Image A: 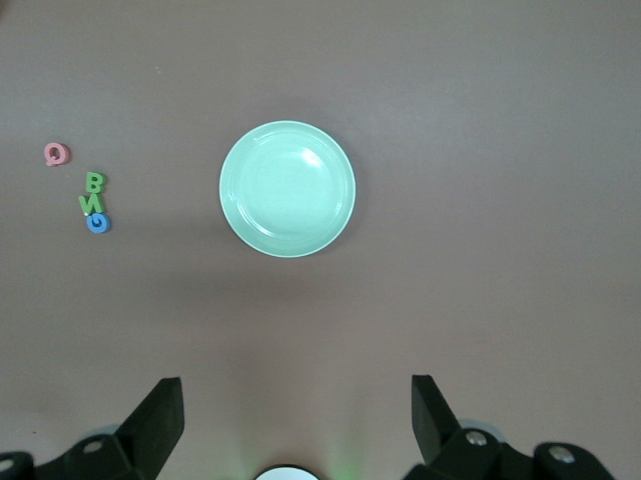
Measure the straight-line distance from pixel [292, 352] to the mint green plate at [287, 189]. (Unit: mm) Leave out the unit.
266
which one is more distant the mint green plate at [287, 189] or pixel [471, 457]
mint green plate at [287, 189]
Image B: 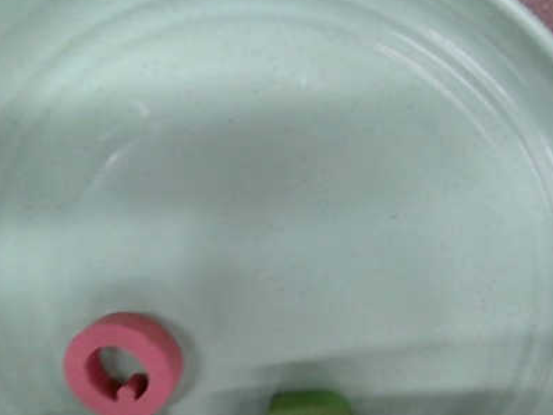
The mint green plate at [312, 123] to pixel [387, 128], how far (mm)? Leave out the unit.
19
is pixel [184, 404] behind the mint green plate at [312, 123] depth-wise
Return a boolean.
true
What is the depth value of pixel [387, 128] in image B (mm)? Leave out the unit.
139
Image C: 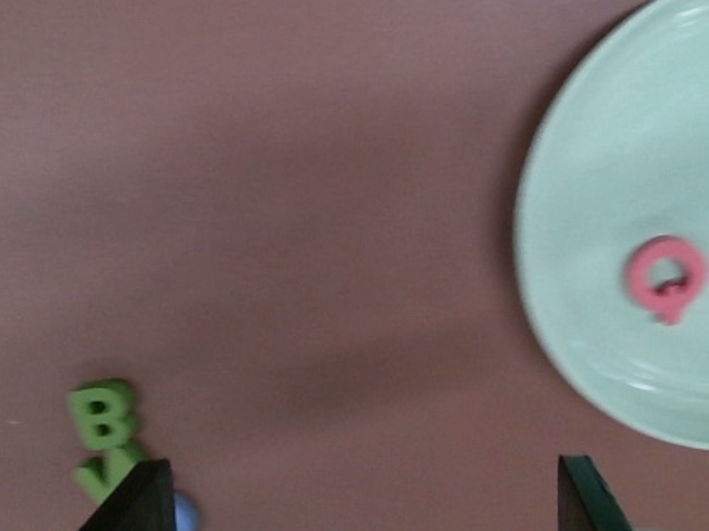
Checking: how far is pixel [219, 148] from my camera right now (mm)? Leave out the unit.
275
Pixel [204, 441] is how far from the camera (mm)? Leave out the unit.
320
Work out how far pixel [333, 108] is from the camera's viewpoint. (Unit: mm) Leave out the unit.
265
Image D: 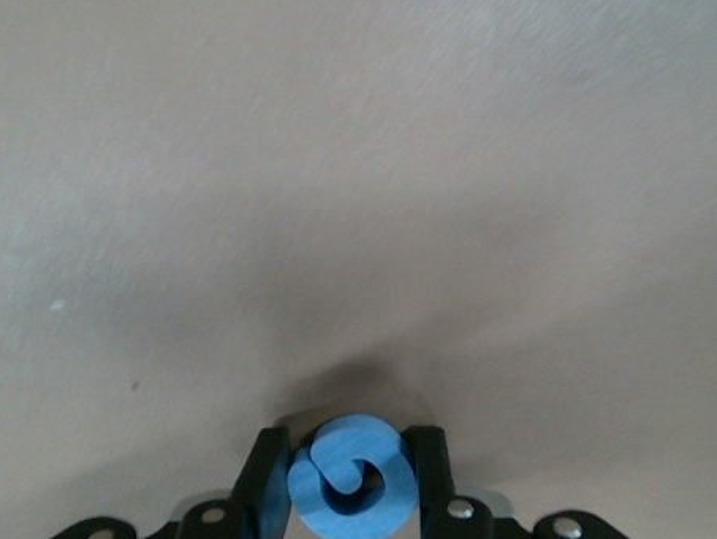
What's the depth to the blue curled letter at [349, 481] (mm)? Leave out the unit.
151
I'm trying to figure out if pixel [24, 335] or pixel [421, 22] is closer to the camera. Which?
pixel [421, 22]
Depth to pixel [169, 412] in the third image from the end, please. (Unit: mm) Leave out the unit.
165
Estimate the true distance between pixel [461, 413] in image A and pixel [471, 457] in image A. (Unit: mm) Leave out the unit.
631
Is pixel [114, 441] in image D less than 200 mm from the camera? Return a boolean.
true
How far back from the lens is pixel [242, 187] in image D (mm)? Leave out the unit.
151
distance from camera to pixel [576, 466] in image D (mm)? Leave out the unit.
159
